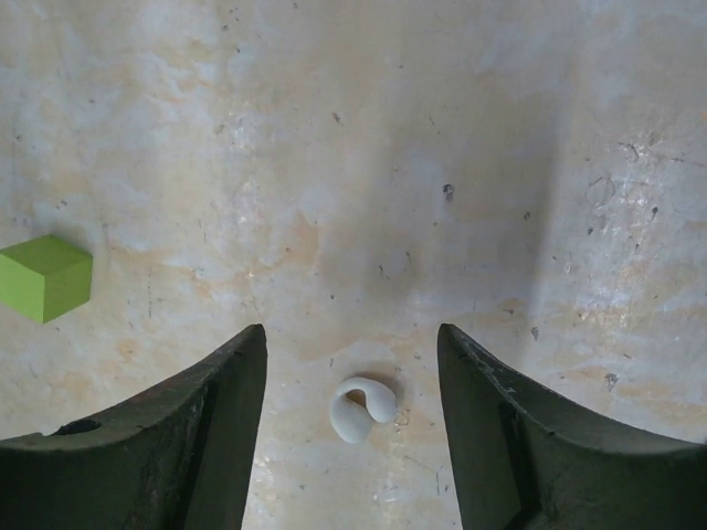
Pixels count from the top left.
Which has the larger distance to the camera, point (462, 409) or point (308, 31)? Answer: Point (308, 31) lies farther out.
Which has the larger distance to the camera, point (538, 127) or point (204, 94)? Answer: Point (204, 94) lies farther out.
Which has the larger distance to the camera, point (645, 70) or point (631, 403)? Answer: Point (631, 403) lies farther out.
